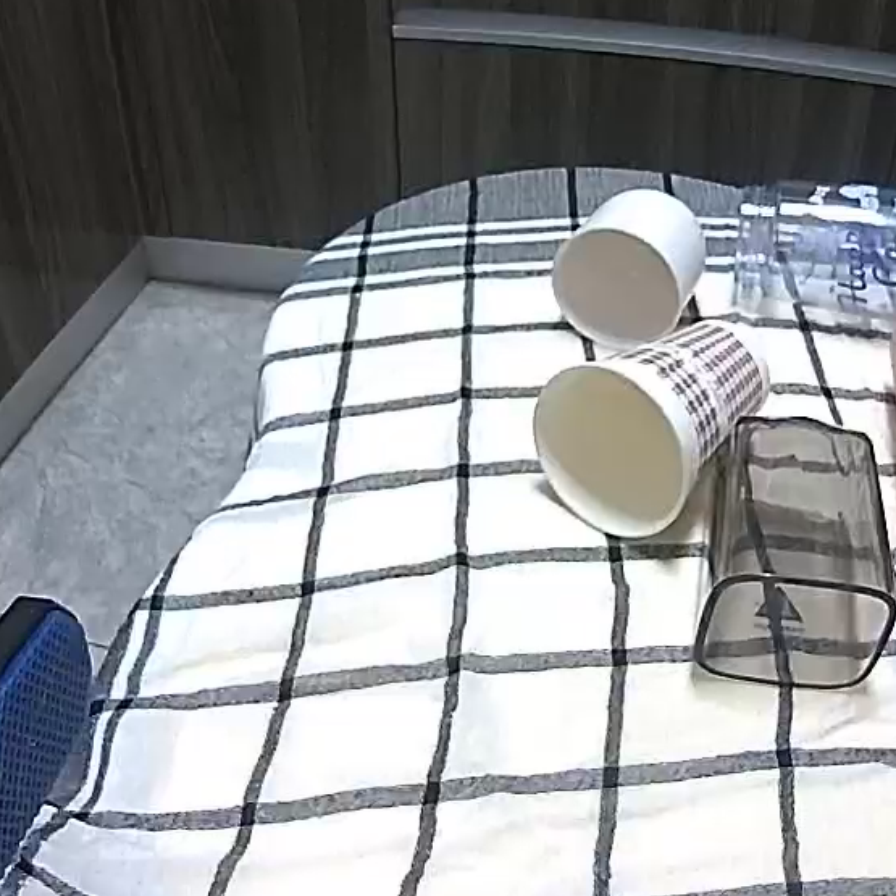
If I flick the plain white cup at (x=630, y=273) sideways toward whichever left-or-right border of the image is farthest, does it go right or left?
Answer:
left
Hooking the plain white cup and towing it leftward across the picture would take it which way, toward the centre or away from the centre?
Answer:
toward the centre
